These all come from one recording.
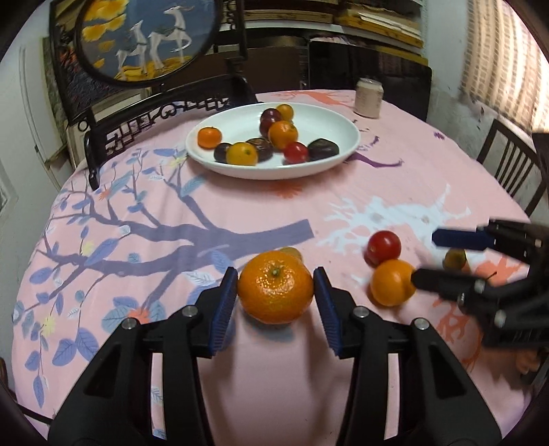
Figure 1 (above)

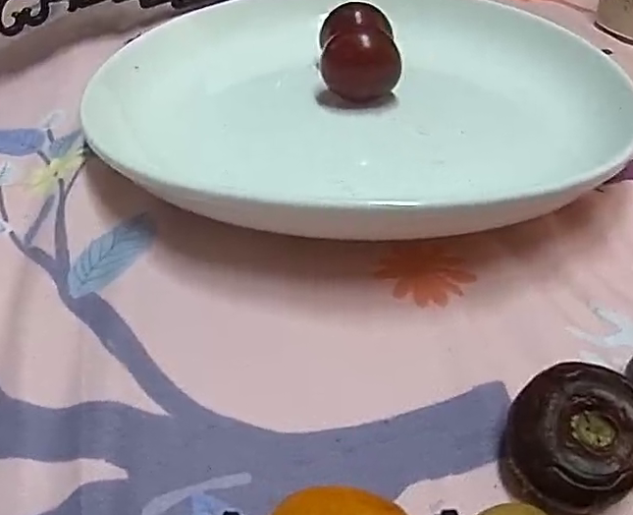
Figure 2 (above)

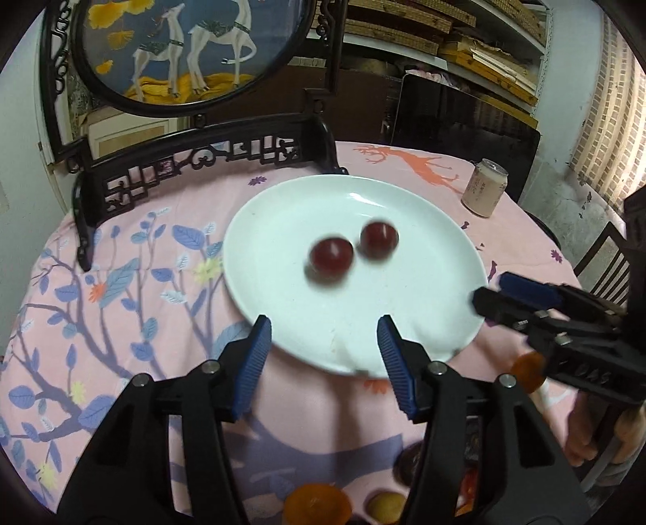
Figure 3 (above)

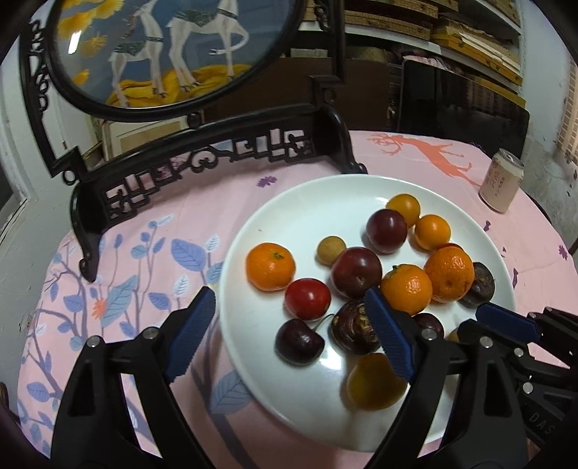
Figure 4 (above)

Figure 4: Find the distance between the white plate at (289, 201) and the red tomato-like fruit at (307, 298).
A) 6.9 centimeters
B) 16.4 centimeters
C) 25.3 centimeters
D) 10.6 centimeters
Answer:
D
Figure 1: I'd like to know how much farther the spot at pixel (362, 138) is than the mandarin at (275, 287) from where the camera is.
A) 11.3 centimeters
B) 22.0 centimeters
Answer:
B
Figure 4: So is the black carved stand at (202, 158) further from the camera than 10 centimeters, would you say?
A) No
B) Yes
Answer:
B
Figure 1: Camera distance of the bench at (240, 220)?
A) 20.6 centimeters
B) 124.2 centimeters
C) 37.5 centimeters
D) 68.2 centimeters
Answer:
A
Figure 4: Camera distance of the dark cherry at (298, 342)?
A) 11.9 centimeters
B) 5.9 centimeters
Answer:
A
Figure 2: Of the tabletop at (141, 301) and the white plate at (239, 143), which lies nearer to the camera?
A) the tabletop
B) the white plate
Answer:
A
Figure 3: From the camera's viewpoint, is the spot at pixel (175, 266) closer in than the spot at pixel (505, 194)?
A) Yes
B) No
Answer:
A
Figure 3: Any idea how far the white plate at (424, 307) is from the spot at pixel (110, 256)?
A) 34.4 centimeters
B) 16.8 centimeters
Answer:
A
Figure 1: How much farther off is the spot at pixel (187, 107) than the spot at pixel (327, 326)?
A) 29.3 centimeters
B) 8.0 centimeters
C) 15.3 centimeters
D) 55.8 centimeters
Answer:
A
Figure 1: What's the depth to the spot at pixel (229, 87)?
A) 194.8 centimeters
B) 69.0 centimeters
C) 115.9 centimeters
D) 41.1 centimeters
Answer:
D
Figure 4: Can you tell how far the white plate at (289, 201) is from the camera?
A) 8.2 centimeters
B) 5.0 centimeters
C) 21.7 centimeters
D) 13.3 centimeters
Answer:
C
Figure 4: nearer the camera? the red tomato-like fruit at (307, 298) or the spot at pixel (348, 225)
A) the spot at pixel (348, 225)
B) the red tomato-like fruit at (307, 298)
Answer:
B
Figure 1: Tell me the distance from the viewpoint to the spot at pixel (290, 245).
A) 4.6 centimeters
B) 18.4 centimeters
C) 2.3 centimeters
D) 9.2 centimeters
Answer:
B
